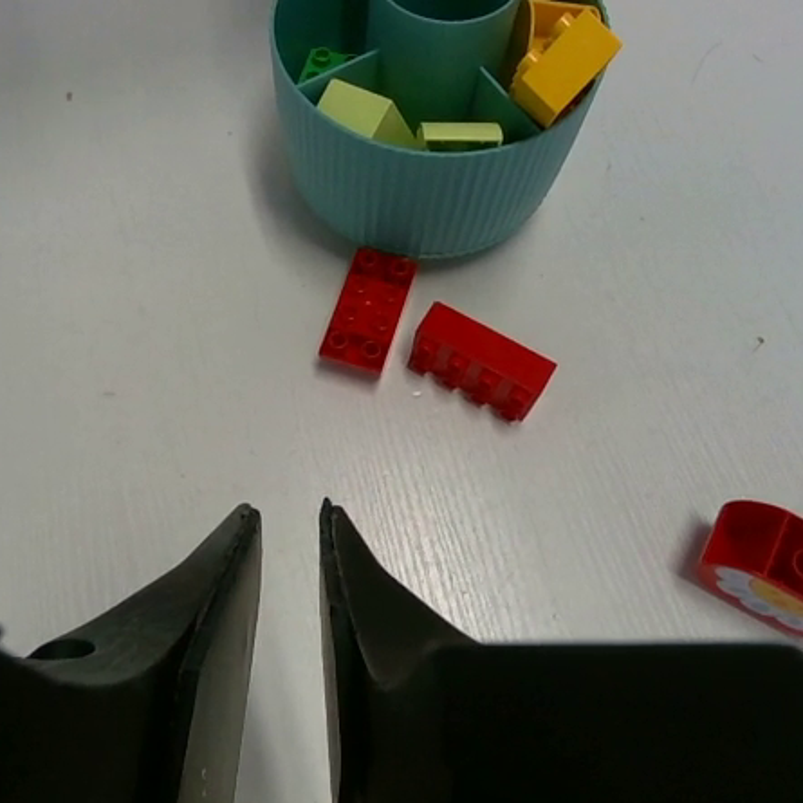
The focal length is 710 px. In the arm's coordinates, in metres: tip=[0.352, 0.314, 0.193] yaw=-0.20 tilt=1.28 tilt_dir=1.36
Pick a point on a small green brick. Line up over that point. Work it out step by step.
Small green brick: at (322, 58)
Where the gripper would land: (298, 634)
Gap right in the image ≈ 0.008 m
Gap up in the image ≈ 0.249 m
Image right, in the arm's axes = (cos(yaw), sin(yaw)) = (cos(-0.20), sin(-0.20)) = (0.980, -0.199)
Image up, in the arm's axes = (-sin(yaw), cos(yaw)) = (0.199, 0.980)
Move = gap right · image right + gap up · image up = 0.008 · (0.980, -0.199) + 0.249 · (0.199, 0.980) = (0.057, 0.242) m
Target = tip + move = (0.352, 0.314) + (0.057, 0.242) = (0.409, 0.556) m
Length of the move = √(0.057² + 0.242²) = 0.249 m
Lined up already (within 0.02 m)? 0.249 ≥ 0.02, so no
